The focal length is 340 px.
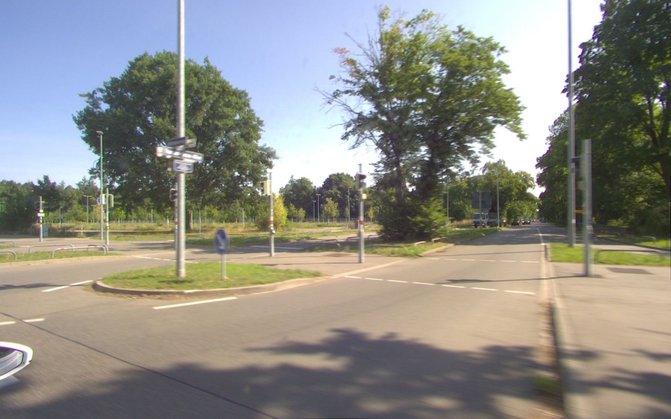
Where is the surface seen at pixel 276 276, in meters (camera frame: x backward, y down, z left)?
(-8.64, 1.47, 1.49)

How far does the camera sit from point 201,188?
43.0 metres

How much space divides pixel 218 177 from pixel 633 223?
4214 cm

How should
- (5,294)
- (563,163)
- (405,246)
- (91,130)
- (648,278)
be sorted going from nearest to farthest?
(5,294) < (648,278) < (405,246) < (91,130) < (563,163)

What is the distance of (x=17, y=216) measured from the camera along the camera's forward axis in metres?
38.8

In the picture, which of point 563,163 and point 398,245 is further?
point 563,163

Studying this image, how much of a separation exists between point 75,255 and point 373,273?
39.4 feet

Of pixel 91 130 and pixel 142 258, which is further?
pixel 91 130

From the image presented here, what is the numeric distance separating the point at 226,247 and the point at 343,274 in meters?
3.50

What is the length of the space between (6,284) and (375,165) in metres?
18.2

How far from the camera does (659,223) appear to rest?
86.7 ft

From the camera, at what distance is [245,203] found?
45.8 m

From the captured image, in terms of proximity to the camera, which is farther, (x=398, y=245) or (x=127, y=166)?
(x=127, y=166)

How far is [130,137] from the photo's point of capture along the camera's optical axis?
1321 inches

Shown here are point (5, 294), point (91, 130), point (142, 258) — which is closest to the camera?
point (5, 294)

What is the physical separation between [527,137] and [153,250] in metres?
20.6

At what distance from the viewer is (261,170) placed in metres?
39.1

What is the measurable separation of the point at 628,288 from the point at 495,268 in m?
3.68

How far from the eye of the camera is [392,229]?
21.4 metres

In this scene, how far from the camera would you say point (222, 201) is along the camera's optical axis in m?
38.7

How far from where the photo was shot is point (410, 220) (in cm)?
2005

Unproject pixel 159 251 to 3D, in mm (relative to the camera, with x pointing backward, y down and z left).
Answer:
(-17049, 1684, 8779)

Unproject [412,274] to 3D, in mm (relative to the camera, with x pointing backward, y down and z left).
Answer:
(-9884, 1630, -2198)
